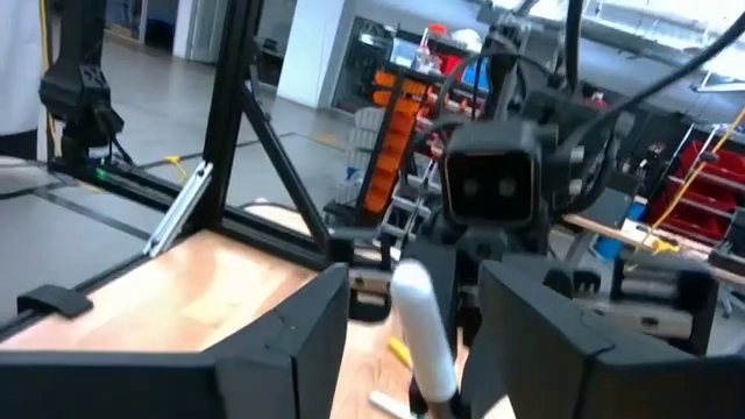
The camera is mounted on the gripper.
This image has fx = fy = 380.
Operator: What is the depth value of the marker at (412,291)? Tell me briefly.
Robot: Close to 10.6 cm.
